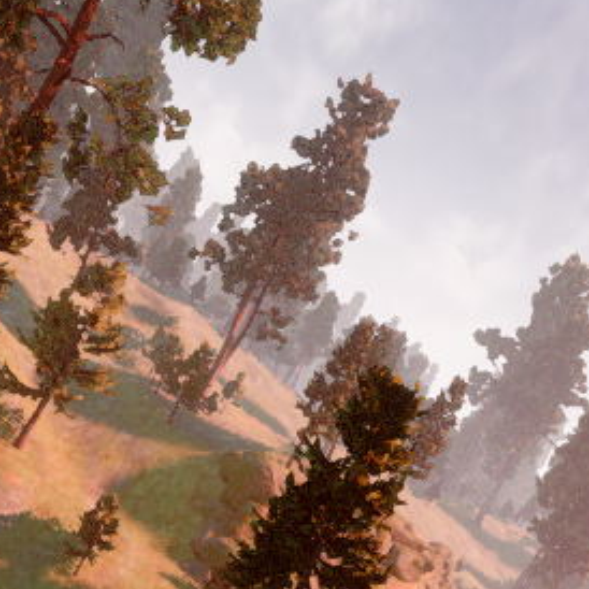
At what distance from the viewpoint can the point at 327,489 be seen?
2716 cm

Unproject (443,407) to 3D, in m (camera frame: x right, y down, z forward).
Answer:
(16.69, 13.17, 76.19)

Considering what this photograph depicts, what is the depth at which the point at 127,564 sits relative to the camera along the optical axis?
48.0m

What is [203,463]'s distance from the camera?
200 ft

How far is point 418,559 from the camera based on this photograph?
224 ft

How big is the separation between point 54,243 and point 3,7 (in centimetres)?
3437

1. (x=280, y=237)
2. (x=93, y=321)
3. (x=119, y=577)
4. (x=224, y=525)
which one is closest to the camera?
(x=119, y=577)

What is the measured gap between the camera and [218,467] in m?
60.6

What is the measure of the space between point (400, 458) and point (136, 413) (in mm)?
44913

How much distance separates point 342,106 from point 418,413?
61155 millimetres

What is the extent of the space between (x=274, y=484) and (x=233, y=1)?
35850 millimetres

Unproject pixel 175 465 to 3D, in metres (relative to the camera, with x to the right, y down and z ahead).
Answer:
(-10.76, 15.77, 60.13)

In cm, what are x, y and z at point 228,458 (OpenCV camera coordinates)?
(-593, 1524, 6049)

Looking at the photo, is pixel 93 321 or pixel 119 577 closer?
pixel 119 577

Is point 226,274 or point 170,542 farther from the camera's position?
point 226,274

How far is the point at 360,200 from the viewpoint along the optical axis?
80.7 m

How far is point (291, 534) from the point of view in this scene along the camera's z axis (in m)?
25.3

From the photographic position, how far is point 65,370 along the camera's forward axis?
5320 cm

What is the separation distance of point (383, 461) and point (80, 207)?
197 ft

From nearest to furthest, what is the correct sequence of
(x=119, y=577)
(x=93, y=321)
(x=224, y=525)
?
(x=119, y=577) < (x=93, y=321) < (x=224, y=525)

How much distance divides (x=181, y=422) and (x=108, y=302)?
19190 mm

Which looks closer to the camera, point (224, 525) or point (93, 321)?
point (93, 321)

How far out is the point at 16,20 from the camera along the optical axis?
1609 inches
